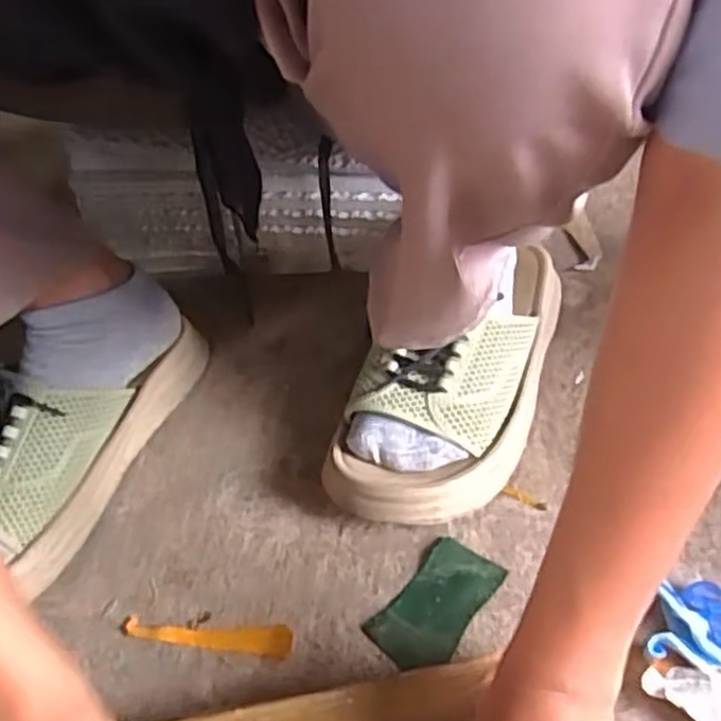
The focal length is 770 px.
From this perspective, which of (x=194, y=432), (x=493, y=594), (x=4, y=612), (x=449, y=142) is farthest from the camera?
(x=194, y=432)

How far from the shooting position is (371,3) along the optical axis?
0.577 ft

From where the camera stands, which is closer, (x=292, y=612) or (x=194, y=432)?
(x=292, y=612)

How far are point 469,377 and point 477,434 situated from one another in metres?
0.033

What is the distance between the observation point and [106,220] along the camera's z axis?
0.594 metres

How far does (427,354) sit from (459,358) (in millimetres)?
19

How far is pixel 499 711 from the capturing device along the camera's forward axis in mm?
307

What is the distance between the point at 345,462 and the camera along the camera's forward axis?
17.35 inches

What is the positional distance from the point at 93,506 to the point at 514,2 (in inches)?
15.49

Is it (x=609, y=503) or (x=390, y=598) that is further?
(x=390, y=598)

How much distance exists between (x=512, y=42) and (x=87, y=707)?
27.7 centimetres

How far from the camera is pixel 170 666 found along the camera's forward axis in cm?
41.3

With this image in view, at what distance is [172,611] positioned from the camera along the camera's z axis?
1.417 ft

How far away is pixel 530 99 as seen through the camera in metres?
0.182

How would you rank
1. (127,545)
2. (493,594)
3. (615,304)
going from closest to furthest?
(615,304) → (493,594) → (127,545)

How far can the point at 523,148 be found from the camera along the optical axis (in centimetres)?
20.3

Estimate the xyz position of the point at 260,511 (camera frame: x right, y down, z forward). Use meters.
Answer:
(-0.061, 0.092, 0.466)

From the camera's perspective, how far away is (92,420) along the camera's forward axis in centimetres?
45.9

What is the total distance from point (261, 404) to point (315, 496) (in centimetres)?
8.6

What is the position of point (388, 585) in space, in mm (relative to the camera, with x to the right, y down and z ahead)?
(16, 126, 428)

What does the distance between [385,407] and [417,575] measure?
0.096m

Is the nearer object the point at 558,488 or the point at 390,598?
the point at 390,598

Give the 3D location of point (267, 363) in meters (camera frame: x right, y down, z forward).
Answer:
(-0.066, 0.002, 0.546)
